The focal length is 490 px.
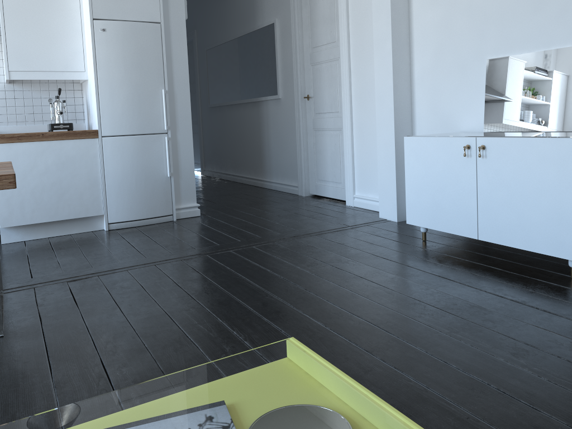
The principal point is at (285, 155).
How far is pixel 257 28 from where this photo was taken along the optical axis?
20.7ft

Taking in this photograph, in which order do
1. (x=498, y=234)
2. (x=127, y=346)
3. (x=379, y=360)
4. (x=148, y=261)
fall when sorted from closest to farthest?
(x=379, y=360) < (x=127, y=346) < (x=498, y=234) < (x=148, y=261)

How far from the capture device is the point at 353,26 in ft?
15.3

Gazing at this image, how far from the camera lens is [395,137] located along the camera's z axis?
4.02 m

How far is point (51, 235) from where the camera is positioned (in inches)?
162

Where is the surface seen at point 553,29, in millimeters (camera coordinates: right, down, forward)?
(1637, -773, 3007)

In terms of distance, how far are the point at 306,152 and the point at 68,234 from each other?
264 centimetres

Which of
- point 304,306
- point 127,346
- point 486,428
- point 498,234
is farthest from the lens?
point 498,234

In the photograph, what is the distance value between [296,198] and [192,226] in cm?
160

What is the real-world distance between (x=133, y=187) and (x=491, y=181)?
2955 mm

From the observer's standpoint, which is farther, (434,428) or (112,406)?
(112,406)

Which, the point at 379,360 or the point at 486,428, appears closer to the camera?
the point at 486,428

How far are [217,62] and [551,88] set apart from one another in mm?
5396

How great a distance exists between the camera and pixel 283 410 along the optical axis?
8.64m

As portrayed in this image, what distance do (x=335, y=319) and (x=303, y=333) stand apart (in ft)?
0.63

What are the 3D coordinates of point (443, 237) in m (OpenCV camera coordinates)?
(1.12, 0.58, 3.50)

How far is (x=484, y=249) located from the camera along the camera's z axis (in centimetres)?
315

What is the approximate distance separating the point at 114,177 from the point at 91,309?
199 centimetres

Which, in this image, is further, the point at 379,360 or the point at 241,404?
the point at 241,404

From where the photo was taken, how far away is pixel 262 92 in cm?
635

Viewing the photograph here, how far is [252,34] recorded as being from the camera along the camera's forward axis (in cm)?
647

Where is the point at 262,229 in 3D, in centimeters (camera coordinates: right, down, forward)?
(-20, 60, 404)

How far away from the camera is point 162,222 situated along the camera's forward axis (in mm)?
4502
